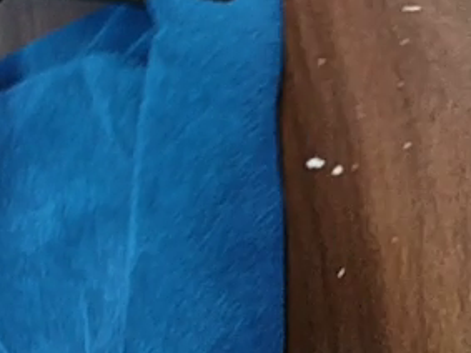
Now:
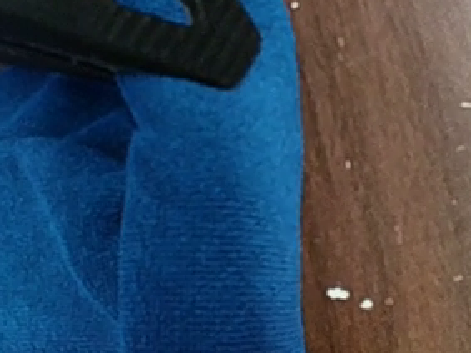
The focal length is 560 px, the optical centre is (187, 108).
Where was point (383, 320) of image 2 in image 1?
[350, 183]
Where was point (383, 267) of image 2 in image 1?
[349, 139]
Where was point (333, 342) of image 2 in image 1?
[313, 204]
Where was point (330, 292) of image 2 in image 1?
[309, 162]
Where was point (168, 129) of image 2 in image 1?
[178, 27]
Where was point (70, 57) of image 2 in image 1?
out of view
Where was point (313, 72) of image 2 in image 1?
out of view
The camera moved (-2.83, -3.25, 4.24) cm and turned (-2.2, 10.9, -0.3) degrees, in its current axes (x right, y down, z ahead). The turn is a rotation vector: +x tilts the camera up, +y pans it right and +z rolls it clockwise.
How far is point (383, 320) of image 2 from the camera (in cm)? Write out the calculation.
Same point in image 1: (350, 183)
Lens distortion: too large to triangulate
Estimated depth ≈ 11.5 cm
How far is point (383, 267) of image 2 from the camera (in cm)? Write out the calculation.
Same point in image 1: (349, 139)
Lens distortion: too large to triangulate
Estimated depth ≈ 11.6 cm
